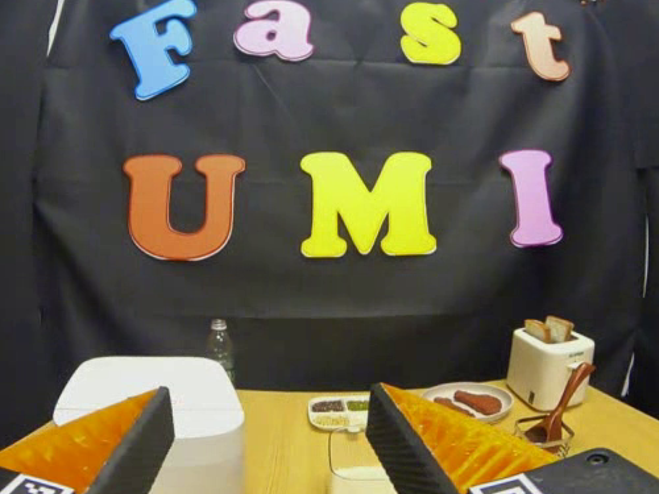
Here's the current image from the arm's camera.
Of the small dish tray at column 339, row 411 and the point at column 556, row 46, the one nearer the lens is the small dish tray at column 339, row 411.
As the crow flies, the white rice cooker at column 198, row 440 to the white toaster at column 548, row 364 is 63.8 cm.
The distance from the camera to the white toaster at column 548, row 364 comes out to 70.4 cm.
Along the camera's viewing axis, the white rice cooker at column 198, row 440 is 38.6 cm out.
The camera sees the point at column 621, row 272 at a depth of 99.0 cm.
